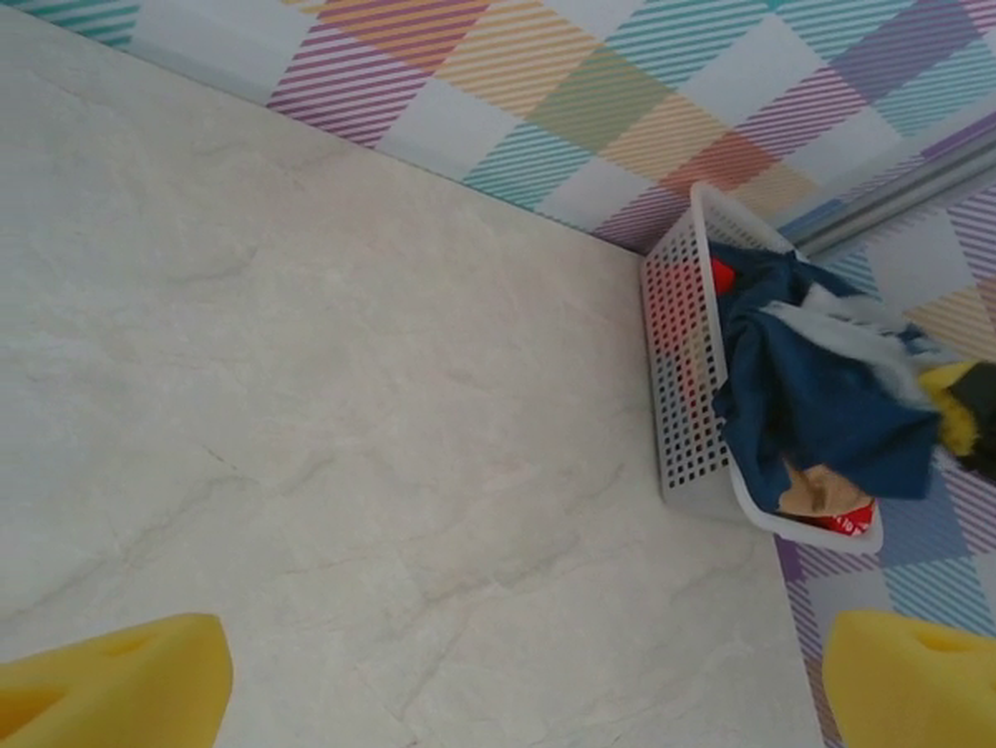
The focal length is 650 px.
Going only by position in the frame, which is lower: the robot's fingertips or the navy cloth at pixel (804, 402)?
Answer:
The robot's fingertips
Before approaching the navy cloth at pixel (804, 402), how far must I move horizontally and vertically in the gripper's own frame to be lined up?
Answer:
Right 20.8cm, then down 13.8cm
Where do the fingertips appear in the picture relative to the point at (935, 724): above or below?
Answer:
Above
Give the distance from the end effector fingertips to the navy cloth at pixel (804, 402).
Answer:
Roughly 43.7cm
